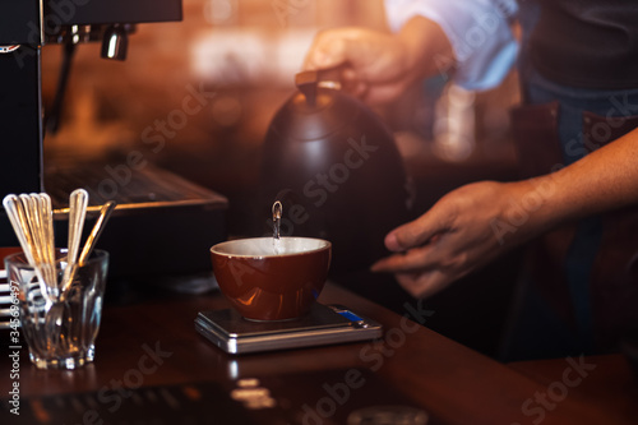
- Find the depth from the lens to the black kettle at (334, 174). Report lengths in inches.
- 47.9 inches
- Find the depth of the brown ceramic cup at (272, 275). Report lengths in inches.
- 40.7 inches
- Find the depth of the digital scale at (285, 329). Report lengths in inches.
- 40.7 inches
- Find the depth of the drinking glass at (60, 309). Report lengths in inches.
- 39.5 inches
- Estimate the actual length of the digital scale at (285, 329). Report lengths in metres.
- 0.146 metres
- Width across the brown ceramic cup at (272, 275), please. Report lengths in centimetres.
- 9.1 centimetres
